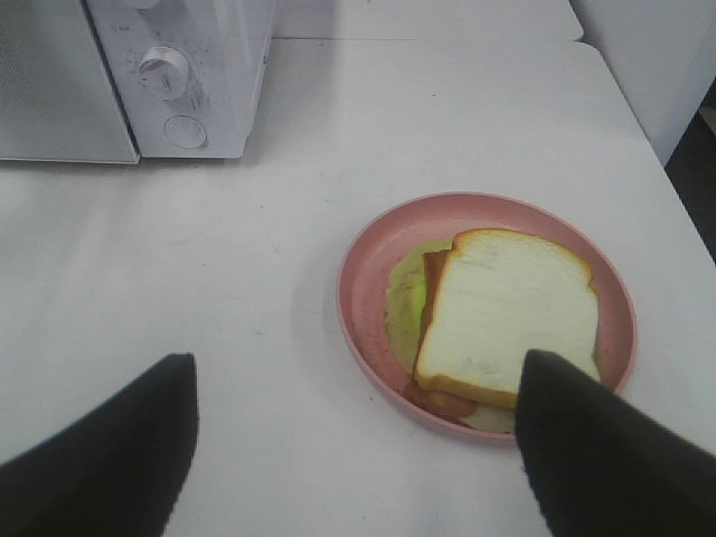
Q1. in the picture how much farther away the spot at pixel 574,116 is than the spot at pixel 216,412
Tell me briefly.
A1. Depth-wise, the spot at pixel 574,116 exceeds the spot at pixel 216,412 by 0.217 metres.

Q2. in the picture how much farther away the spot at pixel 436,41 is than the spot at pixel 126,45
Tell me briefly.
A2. Depth-wise, the spot at pixel 436,41 exceeds the spot at pixel 126,45 by 0.252 metres.

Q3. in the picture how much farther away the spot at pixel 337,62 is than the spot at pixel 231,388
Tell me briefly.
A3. Depth-wise, the spot at pixel 337,62 exceeds the spot at pixel 231,388 by 0.267 metres.

